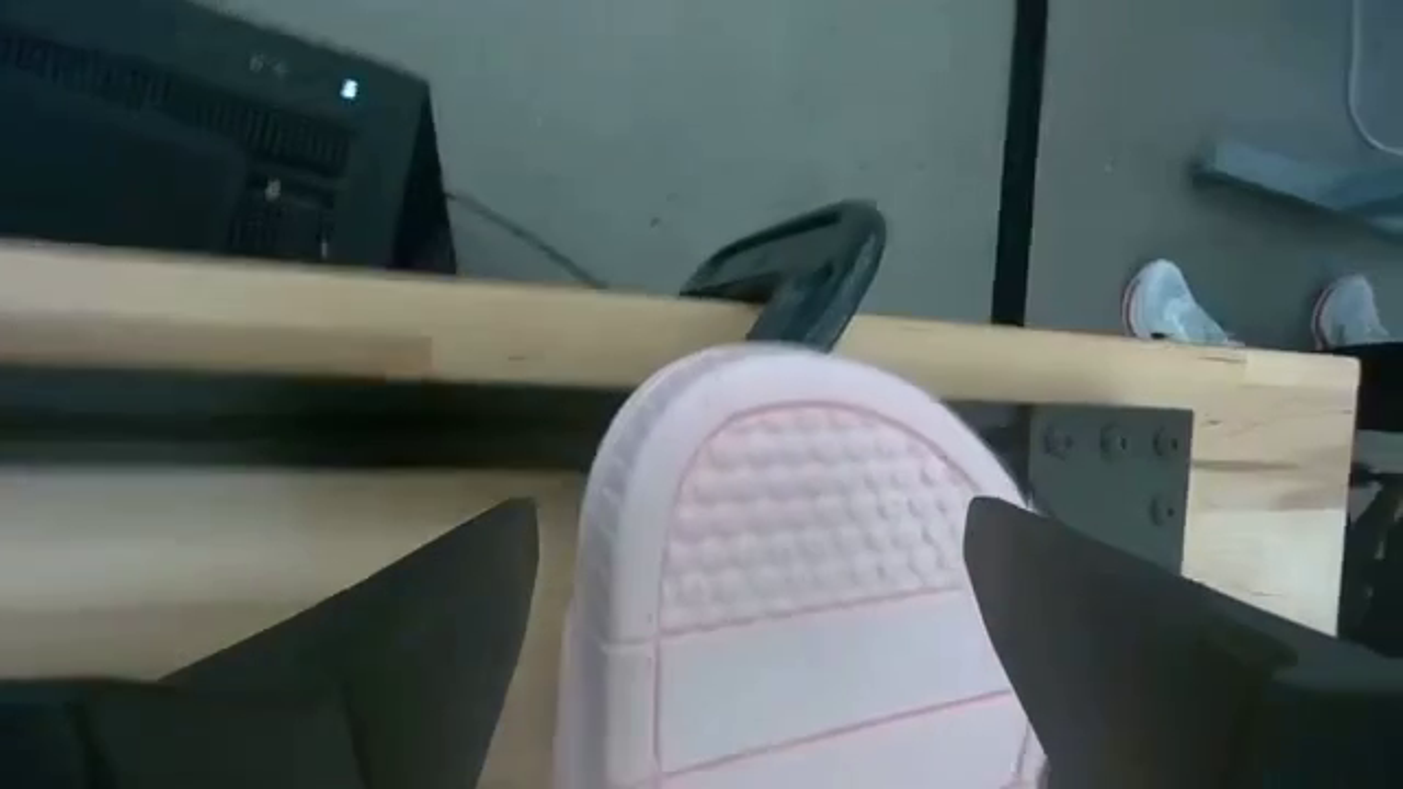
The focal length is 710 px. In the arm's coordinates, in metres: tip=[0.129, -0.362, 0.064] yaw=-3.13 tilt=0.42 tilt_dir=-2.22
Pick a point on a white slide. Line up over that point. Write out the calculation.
White slide: pixel (801, 527)
Where the gripper would land: (758, 513)
Offset right in the picture: about 0.008 m
Offset up in the picture: about -0.003 m
Picture right, in the arm's axes = (cos(yaw), sin(yaw)) = (cos(-3.13), sin(-3.13)) = (-1.000, -0.012)
Picture up, in the arm's axes = (-sin(yaw), cos(yaw)) = (0.012, -1.000)
Move = offset right * picture right + offset up * picture up = 0.008 * (-1.000, -0.012) + (-0.003) * (0.012, -1.000) = (-0.008, 0.003) m
Goal = tip + move = (0.129, -0.362) + (-0.008, 0.003) = (0.121, -0.359) m
Length of the move = sqrt((-0.008)^2 + 0.003^2) = 0.009 m
Already lined up (within 0.02 m)? 0.009 < 0.02, so yes
